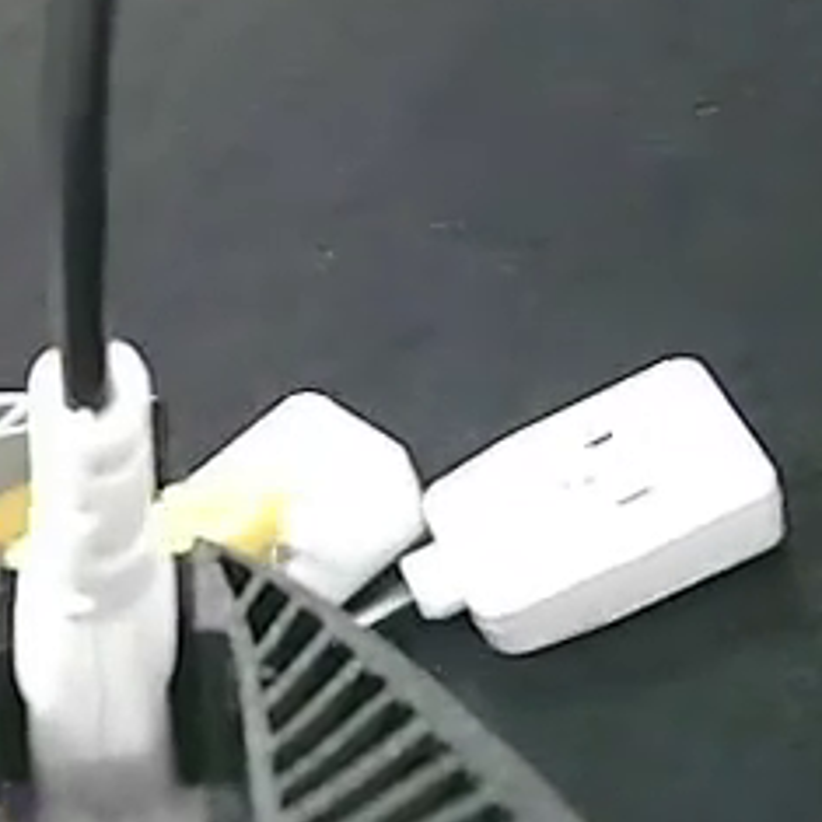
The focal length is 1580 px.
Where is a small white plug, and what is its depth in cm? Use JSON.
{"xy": [634, 491], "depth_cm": 24.4}
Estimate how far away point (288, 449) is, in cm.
27.0
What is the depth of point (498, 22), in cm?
35.7
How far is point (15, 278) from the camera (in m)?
0.354
